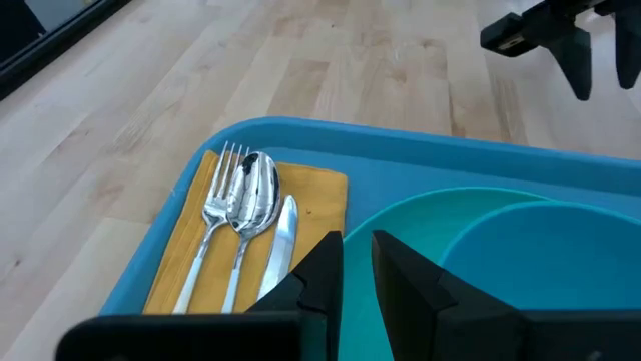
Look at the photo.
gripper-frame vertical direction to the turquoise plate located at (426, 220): down
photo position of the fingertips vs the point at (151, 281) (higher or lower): higher
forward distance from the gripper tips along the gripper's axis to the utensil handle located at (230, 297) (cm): 7.4
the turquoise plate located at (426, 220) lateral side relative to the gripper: right
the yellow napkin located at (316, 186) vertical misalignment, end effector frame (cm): down by 3.5
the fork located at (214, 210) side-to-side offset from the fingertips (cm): left by 9.3
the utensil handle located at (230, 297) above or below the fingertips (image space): below
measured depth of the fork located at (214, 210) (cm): 24.5
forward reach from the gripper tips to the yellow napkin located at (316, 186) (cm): 14.8
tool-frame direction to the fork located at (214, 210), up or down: down
